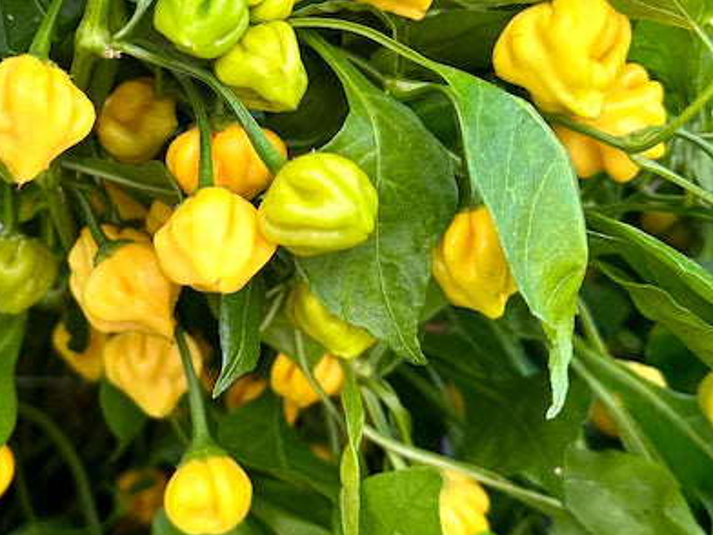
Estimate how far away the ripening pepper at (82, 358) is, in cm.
45.6
